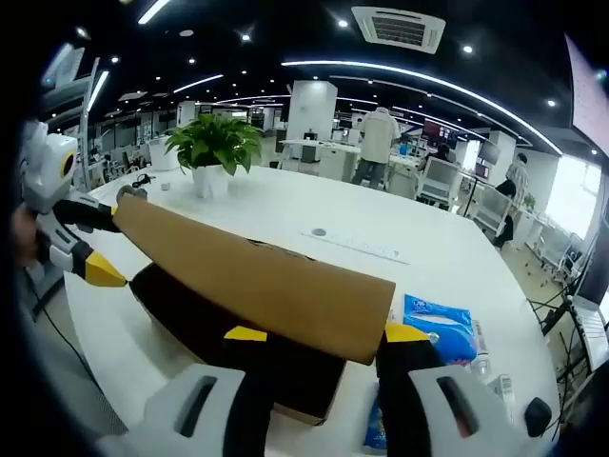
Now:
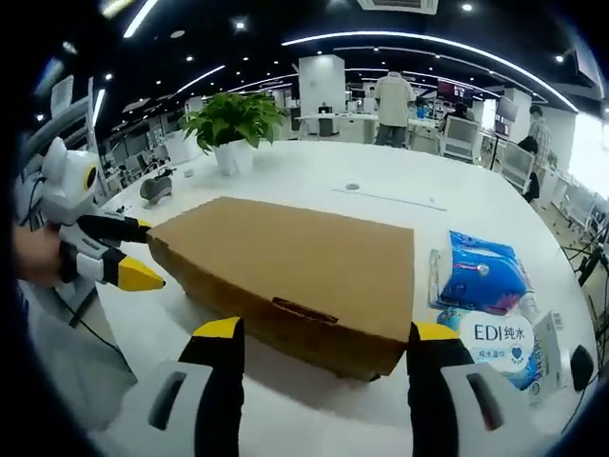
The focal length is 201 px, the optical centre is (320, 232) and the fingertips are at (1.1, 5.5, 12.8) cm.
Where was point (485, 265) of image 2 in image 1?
[435, 333]
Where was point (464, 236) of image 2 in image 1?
[420, 301]
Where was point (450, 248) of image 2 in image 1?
[402, 315]
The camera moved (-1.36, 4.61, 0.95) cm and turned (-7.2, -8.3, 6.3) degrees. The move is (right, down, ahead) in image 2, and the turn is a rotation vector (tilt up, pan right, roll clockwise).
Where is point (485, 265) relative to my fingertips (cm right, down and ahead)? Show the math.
Match in image 1: (435, 333)
Lens distortion: too large to triangulate
Depth by eye ~ 19.1 cm
Right of the camera ~ 21.3 cm
Down from the camera ~ 4.2 cm
Offset = (right, down, depth) - fingertips = (21.3, 4.2, 19.1) - (1.1, 5.5, 12.8) = (20.2, -1.3, 6.3) cm
Between the fingers? no
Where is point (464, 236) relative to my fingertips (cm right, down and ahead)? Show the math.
Match in image 1: (420, 301)
Lens distortion: too large to triangulate
Depth by eye ~ 24.2 cm
Right of the camera ~ 21.4 cm
Down from the camera ~ 0.6 cm
Offset = (right, down, depth) - fingertips = (21.4, 0.6, 24.2) - (1.1, 5.5, 12.8) = (20.3, -4.9, 11.4) cm
Between the fingers? no
